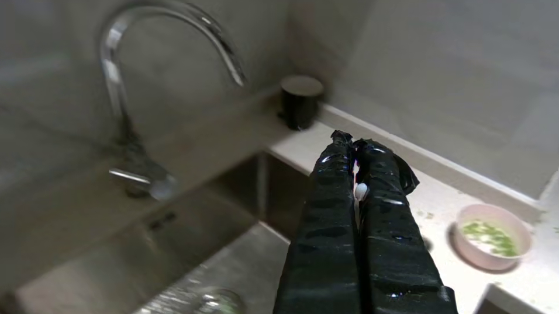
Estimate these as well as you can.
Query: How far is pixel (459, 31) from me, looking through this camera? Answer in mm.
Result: 617mm
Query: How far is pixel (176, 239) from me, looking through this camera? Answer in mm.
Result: 734mm
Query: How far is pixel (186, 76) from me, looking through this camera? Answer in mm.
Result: 743mm
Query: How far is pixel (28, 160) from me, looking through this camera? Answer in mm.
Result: 596mm
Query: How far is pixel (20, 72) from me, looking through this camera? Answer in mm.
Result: 543mm
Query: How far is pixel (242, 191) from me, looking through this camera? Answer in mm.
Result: 820mm
